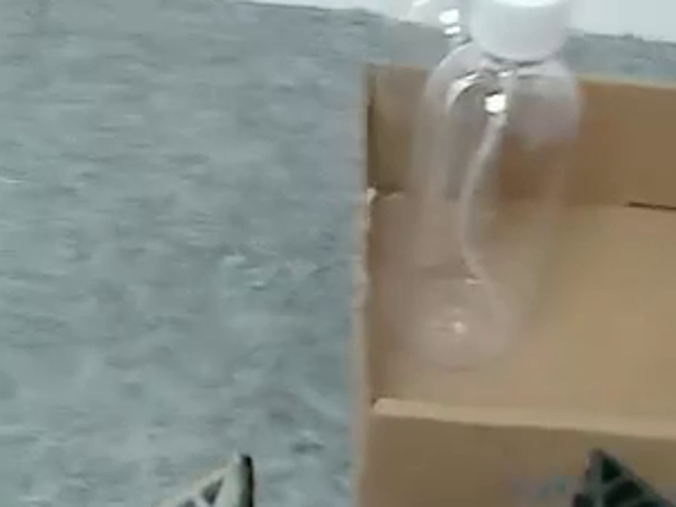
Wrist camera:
How far is the surface at [440, 199] from where the picture was taken (meters)? Answer in a sentence.
Answer:
I'd estimate 0.289 meters.
Let me know the depth of the surface at [303, 235]. I need it in meters. Answer in a sentence.
Answer:
I'd estimate 0.344 meters.
Distance, the surface at [384, 350] to the surface at [296, 3] (meters)? Tell me briefly.
Answer:
~0.208 meters
Could you estimate how far the surface at [129, 348] is from the camera (meters)? Tell me briefly.
Answer:
0.303 meters, roughly.
